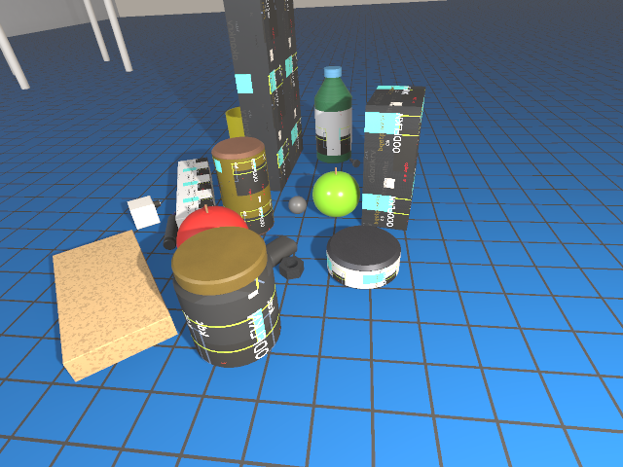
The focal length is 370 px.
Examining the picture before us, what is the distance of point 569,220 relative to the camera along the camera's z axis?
0.499m

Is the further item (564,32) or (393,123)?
(564,32)

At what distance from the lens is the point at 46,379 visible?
33.5 cm

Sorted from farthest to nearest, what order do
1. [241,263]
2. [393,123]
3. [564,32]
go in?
[564,32] > [393,123] > [241,263]

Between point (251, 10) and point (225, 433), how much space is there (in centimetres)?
47.3

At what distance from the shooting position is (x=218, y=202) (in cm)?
58.9

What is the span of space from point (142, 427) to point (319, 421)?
142 mm

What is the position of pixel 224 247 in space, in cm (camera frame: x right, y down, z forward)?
(-7.4, 1.2, 31.0)

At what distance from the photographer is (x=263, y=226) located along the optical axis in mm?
498

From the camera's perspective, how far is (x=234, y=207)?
474 mm

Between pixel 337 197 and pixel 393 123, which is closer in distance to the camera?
pixel 393 123

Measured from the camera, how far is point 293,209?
53.4 cm

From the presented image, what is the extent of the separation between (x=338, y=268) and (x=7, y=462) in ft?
1.047

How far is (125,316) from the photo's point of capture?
0.357 m

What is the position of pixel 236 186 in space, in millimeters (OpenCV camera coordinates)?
(-93, -58, 454)

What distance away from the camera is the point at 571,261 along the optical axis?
43.1 centimetres

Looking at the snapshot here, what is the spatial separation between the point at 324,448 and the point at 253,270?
143 mm

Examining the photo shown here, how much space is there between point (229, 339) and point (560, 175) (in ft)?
1.947

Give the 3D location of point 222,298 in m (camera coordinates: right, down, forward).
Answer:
(-0.069, 0.050, 0.284)

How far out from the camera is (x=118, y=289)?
0.390m

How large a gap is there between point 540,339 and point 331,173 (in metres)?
0.311

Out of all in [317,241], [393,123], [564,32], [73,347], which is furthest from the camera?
[564,32]
